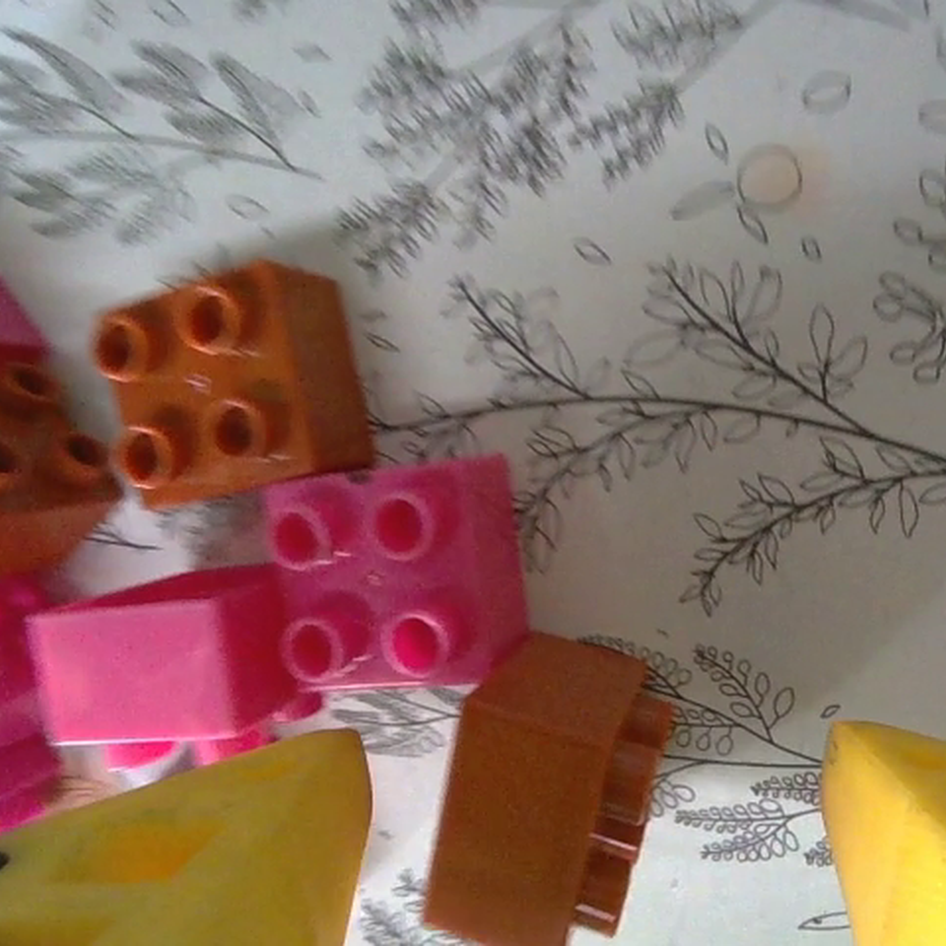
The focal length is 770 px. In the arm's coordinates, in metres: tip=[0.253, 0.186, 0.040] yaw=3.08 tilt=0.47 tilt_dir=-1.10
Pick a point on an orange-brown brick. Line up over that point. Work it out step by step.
Orange-brown brick: pixel (533, 789)
Where the gripper would land: (597, 765)
Offset right in the picture: about -0.008 m
Offset up in the picture: about -0.003 m
Picture right, in the arm's axes = (cos(yaw), sin(yaw)) = (cos(3.08), sin(3.08)) = (-0.998, 0.062)
Picture up, in the arm's axes = (-sin(yaw), cos(yaw)) = (-0.062, -0.998)
Move = offset right * picture right + offset up * picture up = -0.008 * (-0.998, 0.062) + (-0.003) * (-0.062, -0.998) = (0.008, 0.002) m
New position = tip + move = (0.253, 0.186) + (0.008, 0.002) = (0.261, 0.188) m
Length of the move = sqrt(0.008^2 + 0.002^2) = 0.008 m
Already lined up (within 0.02 m)? 0.008 < 0.02, so yes
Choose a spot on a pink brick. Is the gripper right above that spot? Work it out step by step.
Pink brick: pixel (395, 572)
Where the gripper would land: (597, 765)
Offset right in the picture: about -0.030 m
Offset up in the picture: about 0.021 m
Picture right, in the arm's axes = (cos(yaw), sin(yaw)) = (cos(3.08), sin(3.08)) = (-0.998, 0.062)
Picture up, in the arm's axes = (-sin(yaw), cos(yaw)) = (-0.062, -0.998)
Move = offset right * picture right + offset up * picture up = -0.030 * (-0.998, 0.062) + 0.021 * (-0.062, -0.998) = (0.029, -0.023) m
New position = tip + move = (0.253, 0.186) + (0.029, -0.023) = (0.282, 0.163) m
Length of the move = sqrt(0.029^2 + (-0.023)^2) = 0.037 m
Lined up (within 0.02 m)? 0.037 >= 0.02, so no
